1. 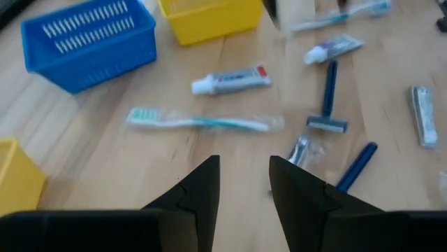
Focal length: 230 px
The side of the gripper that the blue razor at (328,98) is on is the right.
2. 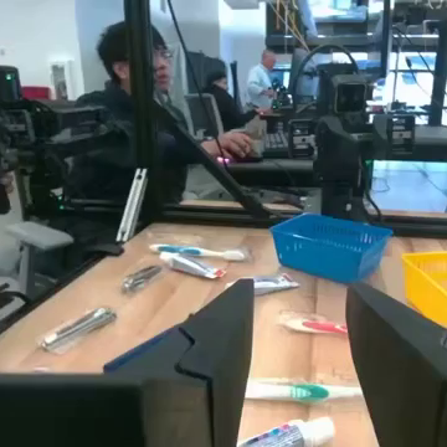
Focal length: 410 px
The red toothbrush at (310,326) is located 13.6 inches from the end effector's fingertips.
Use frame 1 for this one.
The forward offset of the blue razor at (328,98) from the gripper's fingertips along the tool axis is 6.7 inches.
